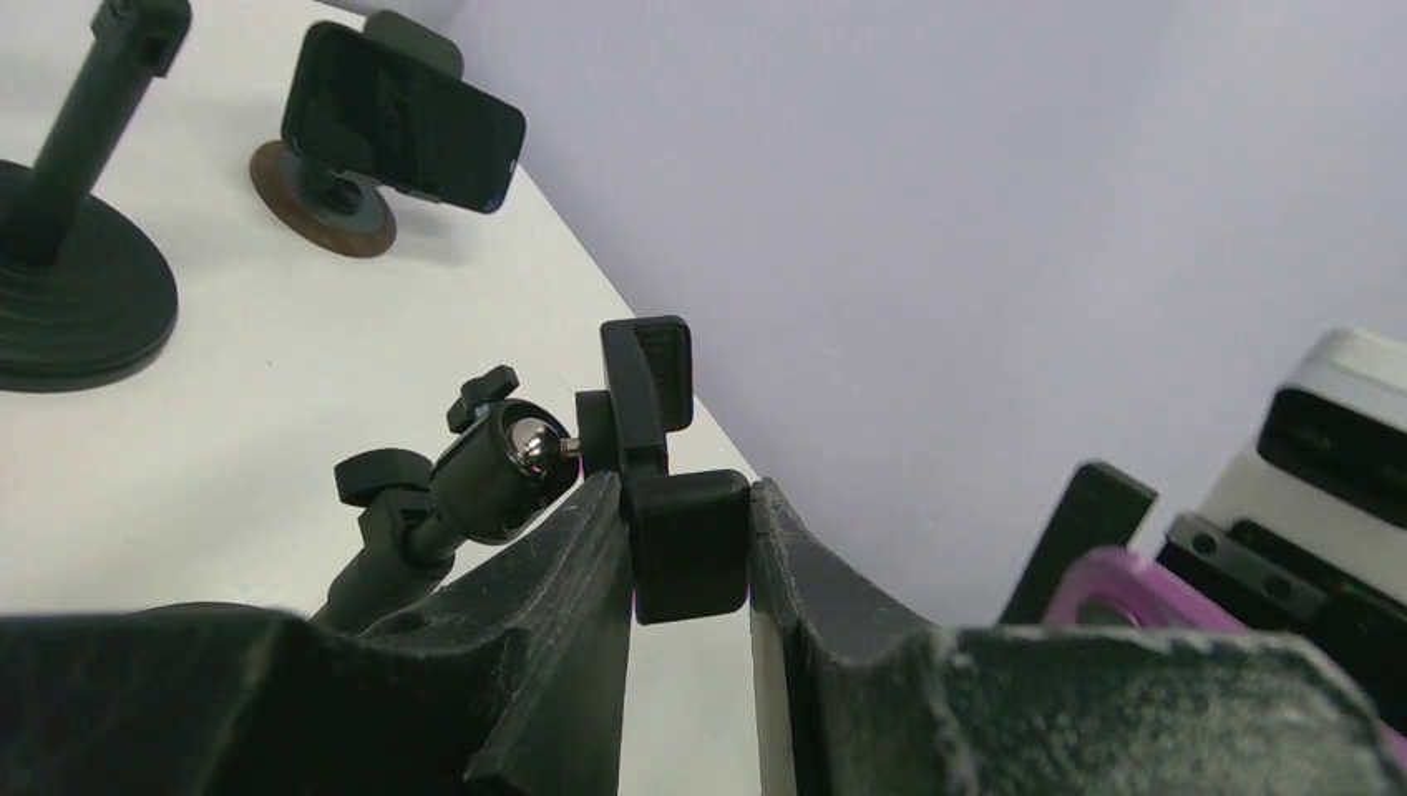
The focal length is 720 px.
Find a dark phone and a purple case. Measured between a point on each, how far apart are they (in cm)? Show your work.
Dark phone: pixel (389, 120), depth ≈ 41.5 cm
Purple case: pixel (1120, 581), depth ≈ 14.1 cm
Gap in the image plane ≈ 33.5 cm
Depth gap = 41.5 − 14.1 = 27.4 cm
Total distance = √(gap in the image plane² + depth gap²) = √(33.5² + 27.4²) = 43.3 cm
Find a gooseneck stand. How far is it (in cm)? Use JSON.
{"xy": [85, 272], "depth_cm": 30.5}
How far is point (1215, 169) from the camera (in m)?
0.584
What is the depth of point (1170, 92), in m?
0.581
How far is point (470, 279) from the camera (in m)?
0.548
